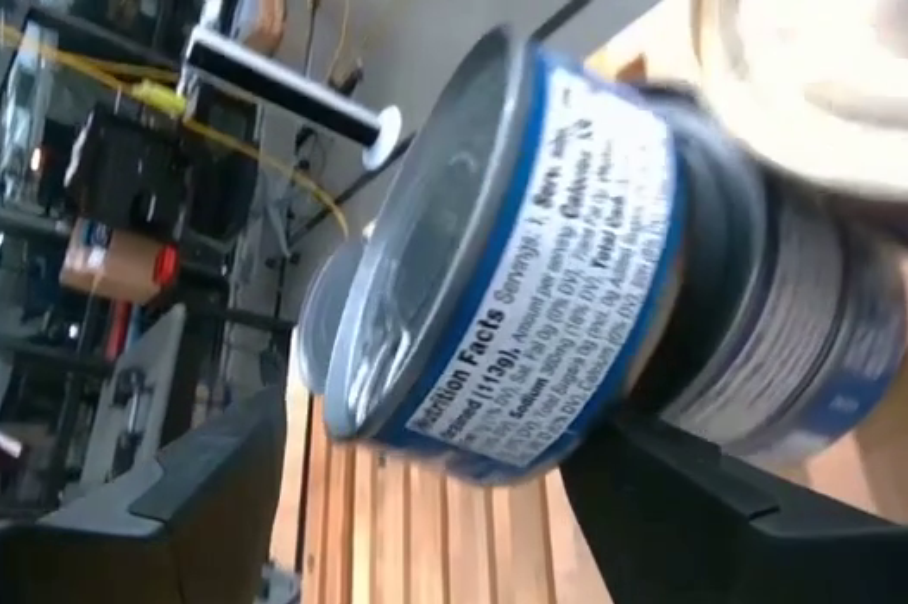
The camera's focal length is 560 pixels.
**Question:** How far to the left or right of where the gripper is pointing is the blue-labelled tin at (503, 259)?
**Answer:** right: 0.8 centimetres

